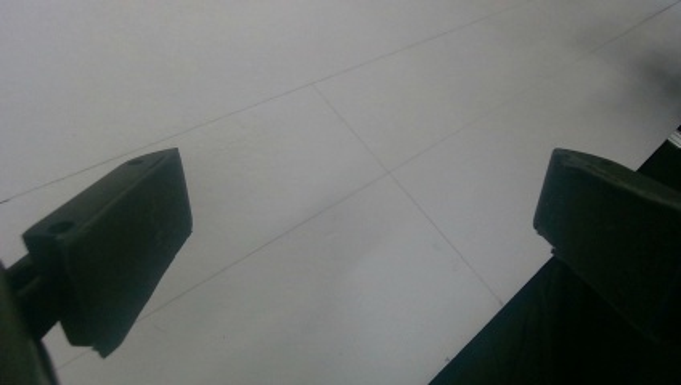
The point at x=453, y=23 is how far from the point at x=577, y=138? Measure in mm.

159 millimeters

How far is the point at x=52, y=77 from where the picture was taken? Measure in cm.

23 centimeters

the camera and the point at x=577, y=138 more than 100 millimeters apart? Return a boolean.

true

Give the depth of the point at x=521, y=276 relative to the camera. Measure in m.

0.22 meters

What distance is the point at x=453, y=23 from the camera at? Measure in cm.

34 centimeters

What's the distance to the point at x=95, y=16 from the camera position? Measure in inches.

10 inches

